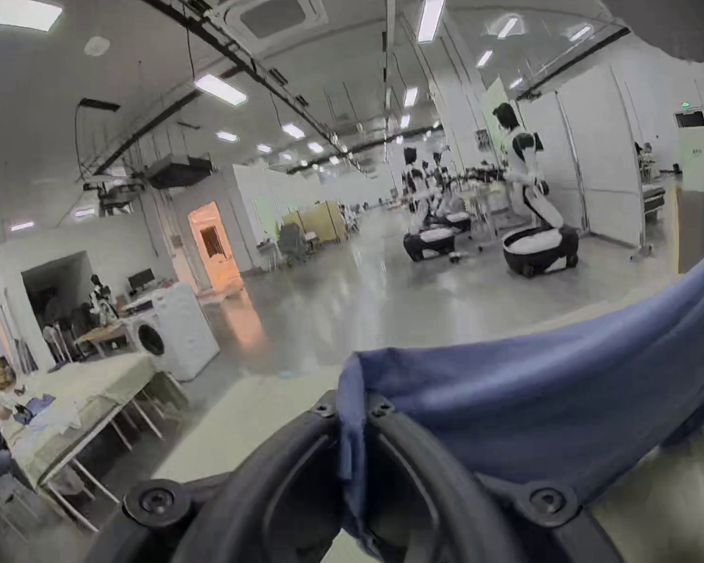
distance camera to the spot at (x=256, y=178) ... 22.8 feet.
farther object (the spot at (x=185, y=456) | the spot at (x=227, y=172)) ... The spot at (x=227, y=172).
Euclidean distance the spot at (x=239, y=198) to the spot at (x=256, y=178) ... 3.5 feet.
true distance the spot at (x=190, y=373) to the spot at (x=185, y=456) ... 5.8 feet.
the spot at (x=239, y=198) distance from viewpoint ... 20.5 feet.
